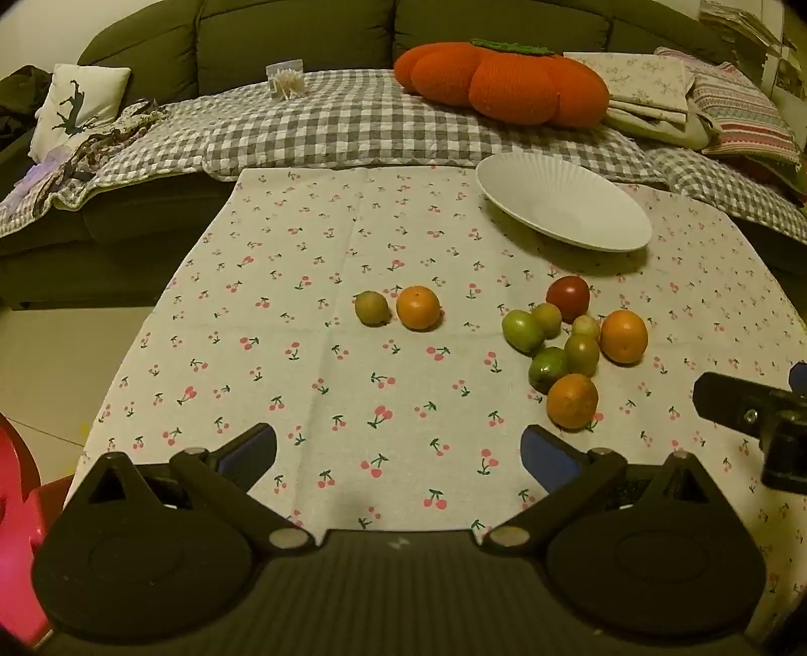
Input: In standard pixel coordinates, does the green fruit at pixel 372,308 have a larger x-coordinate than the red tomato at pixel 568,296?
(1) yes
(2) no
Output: (2)
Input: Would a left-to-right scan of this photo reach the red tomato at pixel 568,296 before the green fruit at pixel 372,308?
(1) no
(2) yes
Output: (1)
